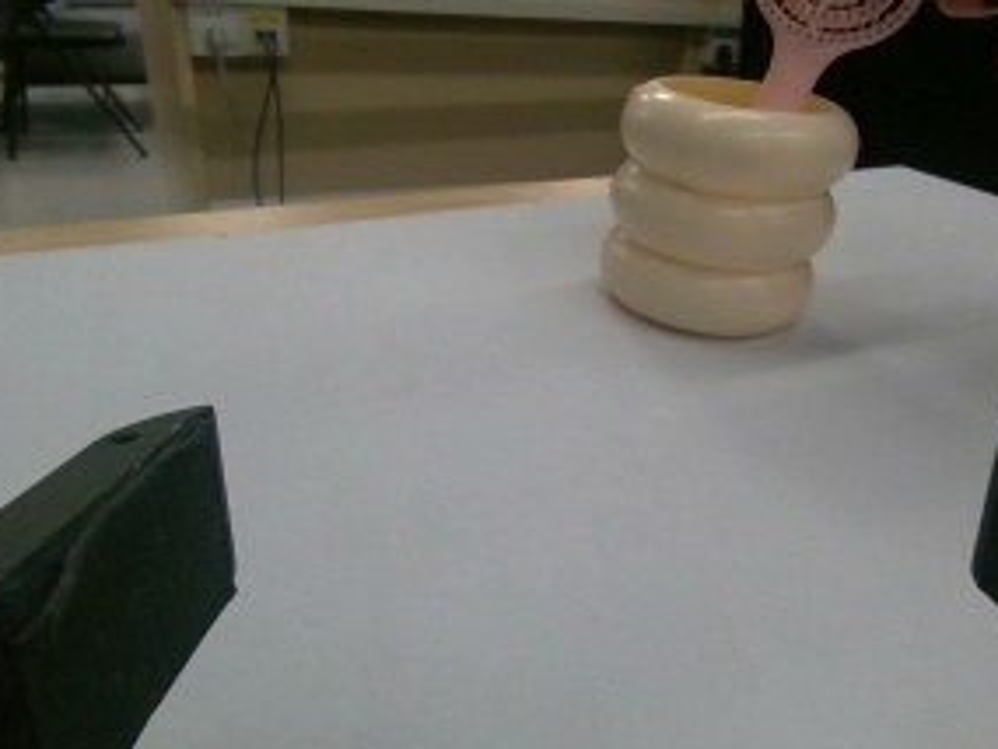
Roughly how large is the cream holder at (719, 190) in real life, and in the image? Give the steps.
Actual size ≈ 9.7 cm
Edge pixels: (614, 180), (828, 233)
Apparent size = sqrt((828 - 614)^2 + (233 - 180)^2) = 220 px
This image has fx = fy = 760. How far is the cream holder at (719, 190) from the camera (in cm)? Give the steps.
Depth = focal length * actual size / apparent size = 760 * 9.7 / 220 = 33.5 cm
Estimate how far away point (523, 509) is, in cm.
23.9
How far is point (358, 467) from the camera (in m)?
0.250
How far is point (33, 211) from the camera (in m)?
2.299
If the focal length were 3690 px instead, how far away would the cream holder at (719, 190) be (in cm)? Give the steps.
Depth = focal length * actual size / apparent size = 3690 * 9.7 / 220 = 162.7 cm
